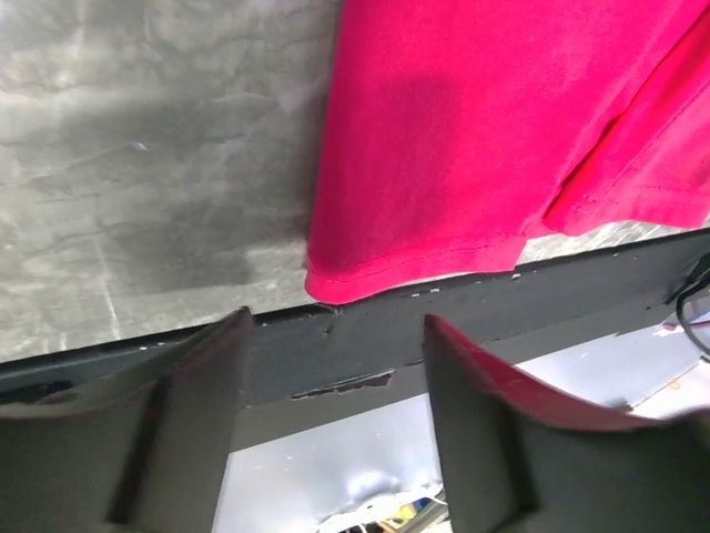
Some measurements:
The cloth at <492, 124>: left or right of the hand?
For the cloth at <492, 124>, it's right.
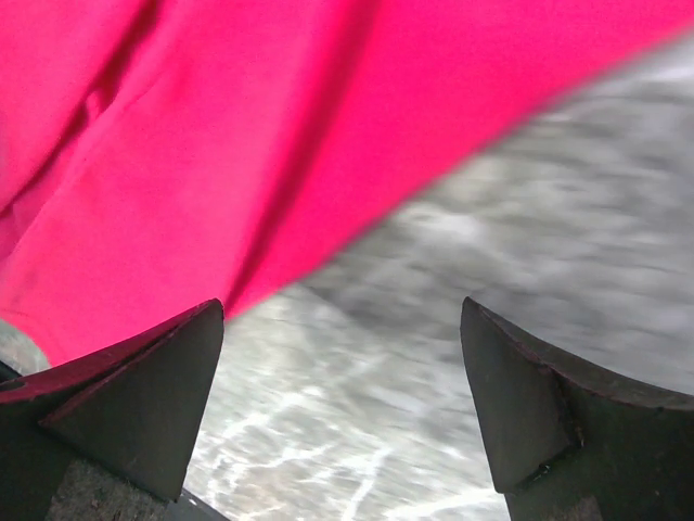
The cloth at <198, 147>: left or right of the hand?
For the cloth at <198, 147>, it's left.
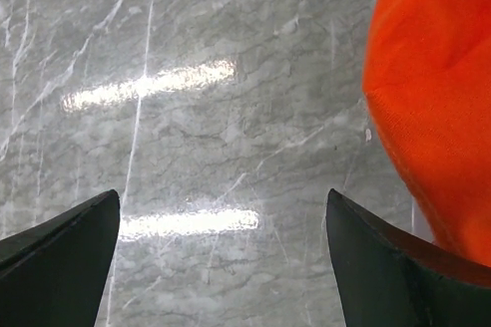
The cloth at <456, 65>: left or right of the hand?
For the cloth at <456, 65>, it's right.
